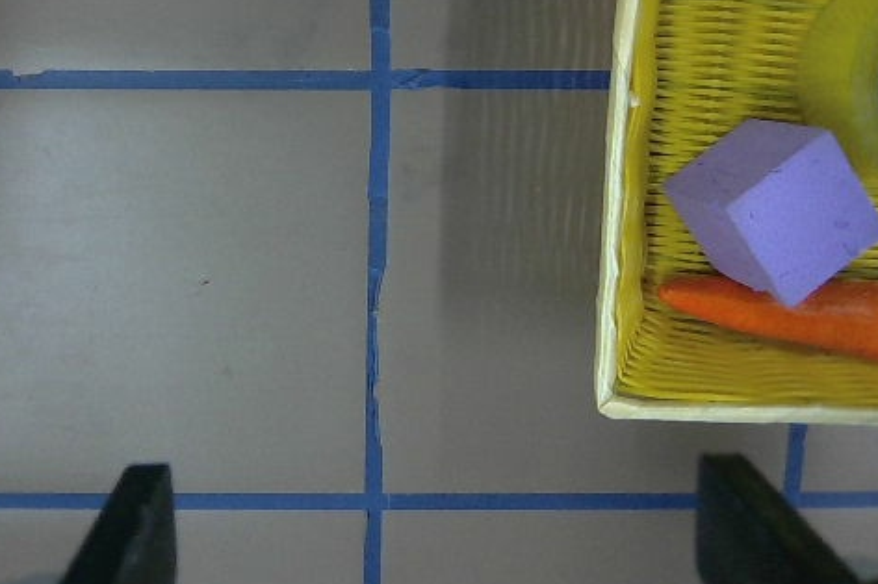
[INFO] fingers-to-tape seen at (851, 45) vertical offset, gripper frame (cm): up 9.0
[INFO] gripper lateral delta to the tape seen at (851, 45) (cm): right 20.9
[INFO] end effector to the tape seen at (851, 45) axial (cm): 24.8
